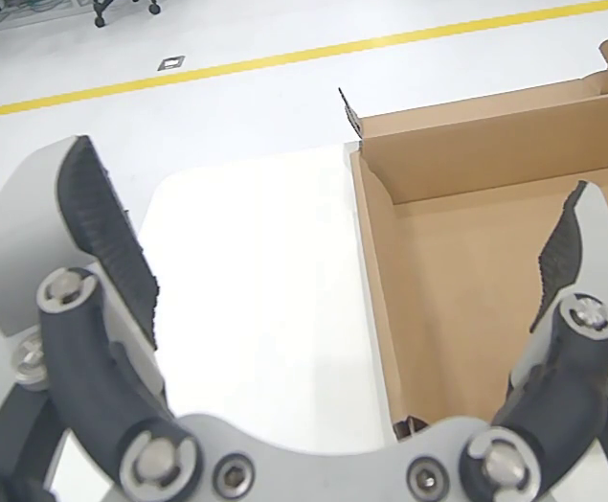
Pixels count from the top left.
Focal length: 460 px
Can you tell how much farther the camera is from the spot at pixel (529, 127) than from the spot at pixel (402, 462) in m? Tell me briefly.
Close to 0.294 meters.
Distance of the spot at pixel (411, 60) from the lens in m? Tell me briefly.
About 1.798 meters from the camera.
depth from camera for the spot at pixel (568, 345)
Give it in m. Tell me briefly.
Maybe 0.077 meters.
